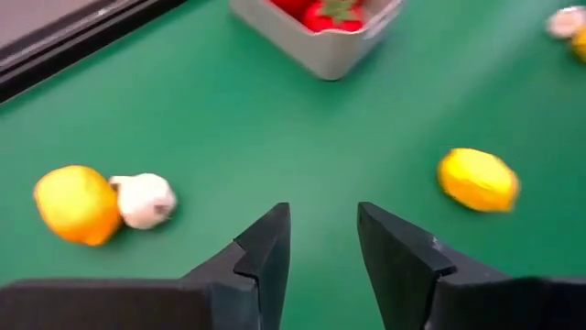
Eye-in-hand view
After a vertical flip of this frame, where would the whitish garlic bulb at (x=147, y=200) appear: left or right?
=> Left.
Which way should the gripper move sideways to bump into the whitish garlic bulb, right or left, from the camera's view?
=> Left.
Suppose the yellow lemon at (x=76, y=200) gets bumped rightward in the photo. Does that move it toward the centre?
=> Yes.
